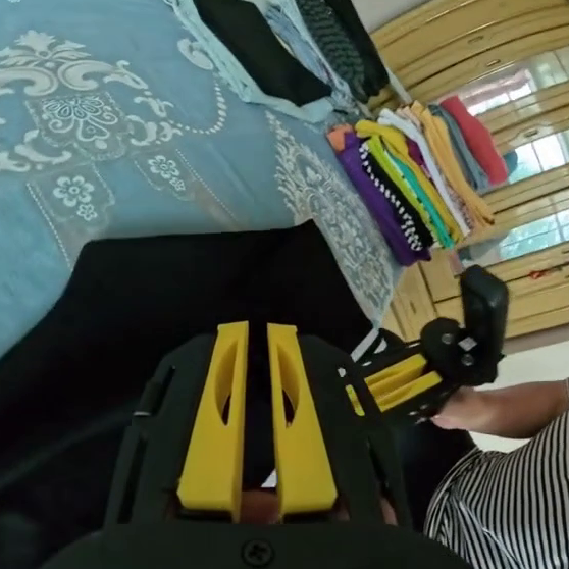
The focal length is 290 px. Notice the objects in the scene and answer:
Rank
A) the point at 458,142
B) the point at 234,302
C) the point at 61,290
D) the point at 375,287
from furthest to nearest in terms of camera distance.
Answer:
the point at 458,142
the point at 375,287
the point at 234,302
the point at 61,290

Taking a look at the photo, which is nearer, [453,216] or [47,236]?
[47,236]

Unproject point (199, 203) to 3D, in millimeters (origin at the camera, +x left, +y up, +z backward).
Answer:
(128, 128, -426)

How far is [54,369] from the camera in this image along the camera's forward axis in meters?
0.201

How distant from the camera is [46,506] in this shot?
0.132 meters

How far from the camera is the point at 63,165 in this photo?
28.4 centimetres

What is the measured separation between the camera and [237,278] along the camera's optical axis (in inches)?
15.63

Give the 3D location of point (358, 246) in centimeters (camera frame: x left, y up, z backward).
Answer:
(-20.6, 11.0, -79.4)

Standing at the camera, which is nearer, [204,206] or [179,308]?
[179,308]

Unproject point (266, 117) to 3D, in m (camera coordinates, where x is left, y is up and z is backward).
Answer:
(0.038, 0.432, -0.685)

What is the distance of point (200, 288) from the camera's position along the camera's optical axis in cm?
34.4

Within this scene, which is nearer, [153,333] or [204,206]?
[153,333]

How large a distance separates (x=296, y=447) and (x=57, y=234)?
13.20 inches

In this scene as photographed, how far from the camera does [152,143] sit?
0.400 meters

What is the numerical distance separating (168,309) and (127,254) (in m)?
0.077

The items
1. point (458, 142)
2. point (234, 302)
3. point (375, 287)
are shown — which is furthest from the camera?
point (458, 142)

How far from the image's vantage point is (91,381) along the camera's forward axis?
21.8 centimetres

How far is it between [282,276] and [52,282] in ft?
1.094

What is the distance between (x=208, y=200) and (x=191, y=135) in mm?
145

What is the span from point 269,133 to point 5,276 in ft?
2.065

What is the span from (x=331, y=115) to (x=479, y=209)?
0.629 metres

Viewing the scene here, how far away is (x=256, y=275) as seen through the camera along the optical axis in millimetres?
431

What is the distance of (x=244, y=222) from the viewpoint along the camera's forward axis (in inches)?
19.08
